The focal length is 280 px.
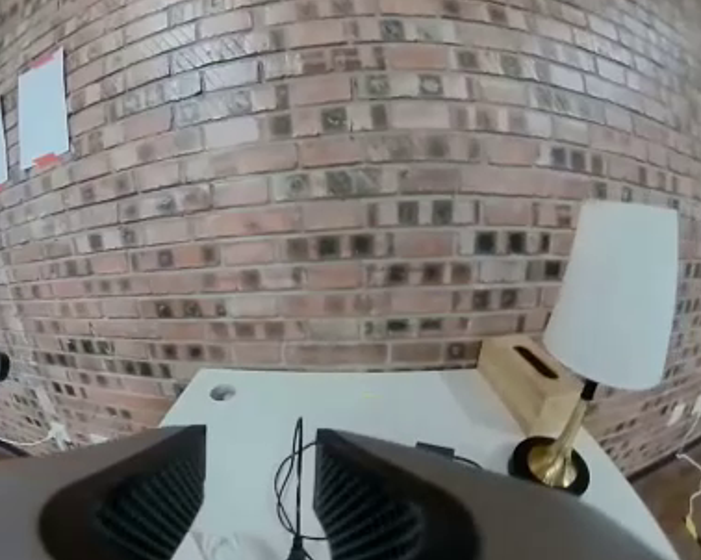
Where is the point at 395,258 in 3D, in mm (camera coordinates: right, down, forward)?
(92, -43, 582)

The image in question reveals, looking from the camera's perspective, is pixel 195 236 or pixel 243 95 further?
pixel 195 236

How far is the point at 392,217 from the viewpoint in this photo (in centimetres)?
56.0

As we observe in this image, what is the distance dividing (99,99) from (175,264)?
1.482ft

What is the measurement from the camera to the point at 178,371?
60.3 cm

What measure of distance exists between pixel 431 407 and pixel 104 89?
99.0 cm

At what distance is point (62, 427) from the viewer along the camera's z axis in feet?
2.044

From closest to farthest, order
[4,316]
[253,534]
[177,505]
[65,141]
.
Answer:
[177,505], [253,534], [65,141], [4,316]

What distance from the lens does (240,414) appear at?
0.470 metres

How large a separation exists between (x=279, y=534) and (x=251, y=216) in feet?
1.756

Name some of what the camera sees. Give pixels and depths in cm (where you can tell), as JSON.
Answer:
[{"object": "thin black lamp cable", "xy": [292, 479]}, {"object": "red-brown brick wall", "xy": [377, 99], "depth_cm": 49.9}]

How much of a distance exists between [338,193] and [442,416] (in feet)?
1.513

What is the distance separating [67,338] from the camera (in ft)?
1.783

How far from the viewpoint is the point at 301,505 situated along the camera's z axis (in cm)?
30.9

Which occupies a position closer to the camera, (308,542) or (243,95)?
(308,542)

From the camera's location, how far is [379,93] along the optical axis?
0.497 metres

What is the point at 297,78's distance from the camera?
1.547 ft

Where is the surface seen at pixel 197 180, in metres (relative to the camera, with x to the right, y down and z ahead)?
(-0.303, -0.212, 0.497)
